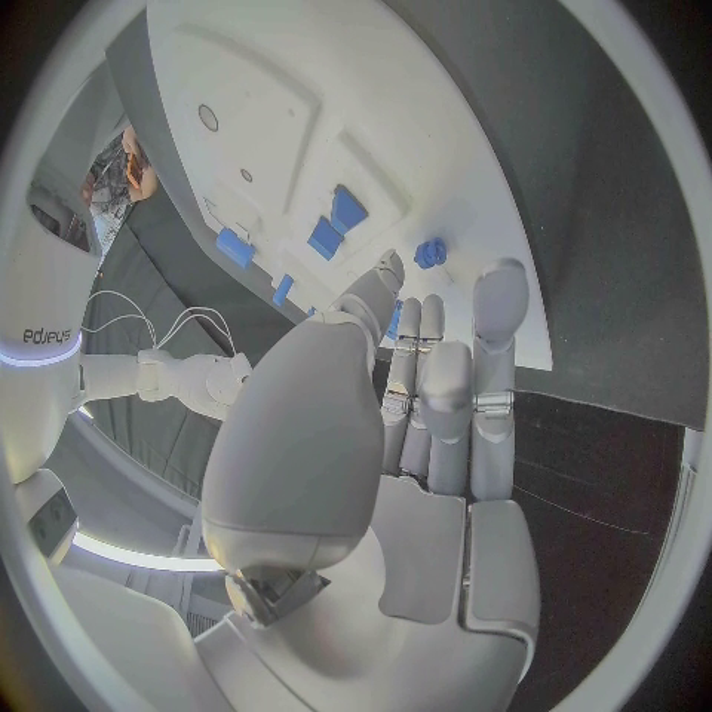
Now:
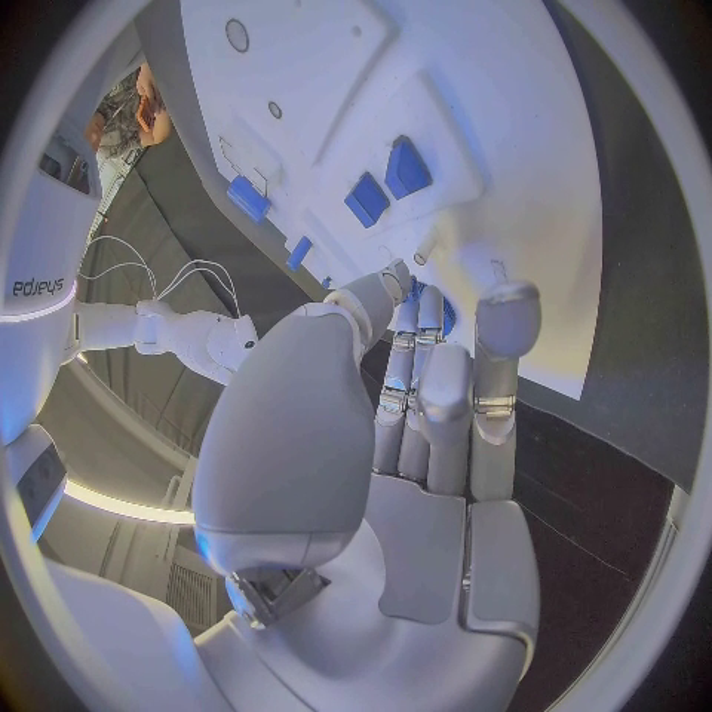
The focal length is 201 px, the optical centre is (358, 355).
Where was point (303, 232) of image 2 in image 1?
[284, 270]
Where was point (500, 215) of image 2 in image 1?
[427, 225]
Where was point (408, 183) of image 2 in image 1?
[348, 220]
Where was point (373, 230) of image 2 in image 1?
[335, 261]
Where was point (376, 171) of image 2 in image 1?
[326, 214]
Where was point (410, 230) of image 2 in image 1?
[366, 255]
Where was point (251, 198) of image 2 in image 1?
[237, 246]
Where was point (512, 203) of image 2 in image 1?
[433, 213]
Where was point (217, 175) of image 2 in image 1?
[205, 228]
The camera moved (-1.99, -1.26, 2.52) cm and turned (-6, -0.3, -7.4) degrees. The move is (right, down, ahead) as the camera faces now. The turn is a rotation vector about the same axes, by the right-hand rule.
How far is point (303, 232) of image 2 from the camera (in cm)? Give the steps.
Same point in image 1: (284, 270)
Lens distortion: too large to triangulate
Depth ≈ 24.2 cm
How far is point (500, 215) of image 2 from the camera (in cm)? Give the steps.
Same point in image 1: (427, 225)
Lens distortion: too large to triangulate
Depth ≈ 7.6 cm
